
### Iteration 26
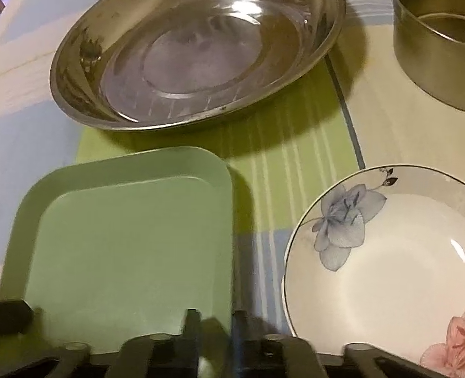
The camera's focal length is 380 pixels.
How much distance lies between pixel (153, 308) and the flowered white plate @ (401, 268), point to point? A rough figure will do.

111 mm

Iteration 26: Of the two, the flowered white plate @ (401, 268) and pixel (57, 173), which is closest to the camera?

the flowered white plate @ (401, 268)

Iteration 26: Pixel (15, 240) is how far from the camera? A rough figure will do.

187 mm


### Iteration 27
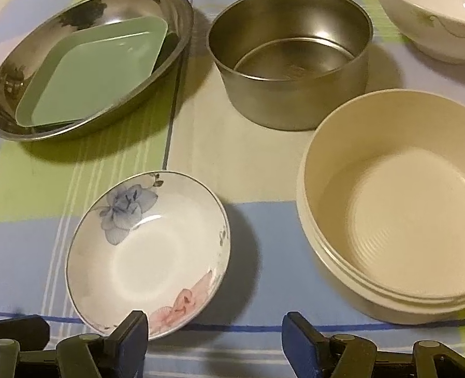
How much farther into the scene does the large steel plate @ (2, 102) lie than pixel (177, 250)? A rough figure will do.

94 mm


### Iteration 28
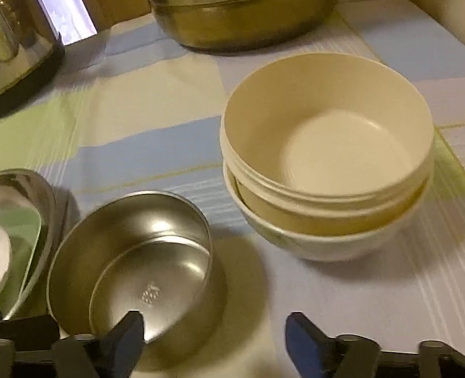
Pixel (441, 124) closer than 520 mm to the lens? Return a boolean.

true

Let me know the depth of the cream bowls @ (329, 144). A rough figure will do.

250 mm

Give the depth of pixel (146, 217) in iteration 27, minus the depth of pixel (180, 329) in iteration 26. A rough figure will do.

83 mm

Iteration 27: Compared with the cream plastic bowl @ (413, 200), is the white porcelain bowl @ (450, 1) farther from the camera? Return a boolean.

true

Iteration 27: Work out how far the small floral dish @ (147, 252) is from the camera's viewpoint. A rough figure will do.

226 mm

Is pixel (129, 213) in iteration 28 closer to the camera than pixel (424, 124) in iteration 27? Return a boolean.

false

